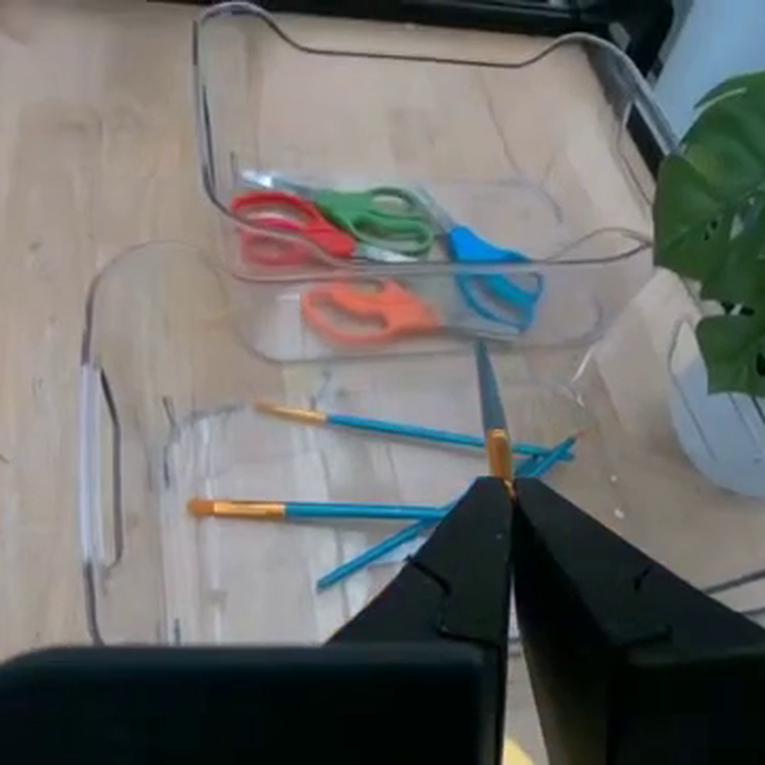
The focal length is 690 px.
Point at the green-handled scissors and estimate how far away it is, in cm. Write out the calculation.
Position in the image: (377, 213)
Edges: (248, 170), (434, 232)
Apparent size = sqrt((434 - 248)^2 + (232 - 170)^2) = 196 px
Actual size ≈ 12.6 cm
Distance = focal length * actual size / apparent size = 690 * 12.6 / 196 = 44.4 cm
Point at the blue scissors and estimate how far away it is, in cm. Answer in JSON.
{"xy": [500, 296], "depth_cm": 42.4}
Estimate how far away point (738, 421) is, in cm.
34.7
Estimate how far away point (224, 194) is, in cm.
42.6
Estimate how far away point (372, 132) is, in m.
0.492
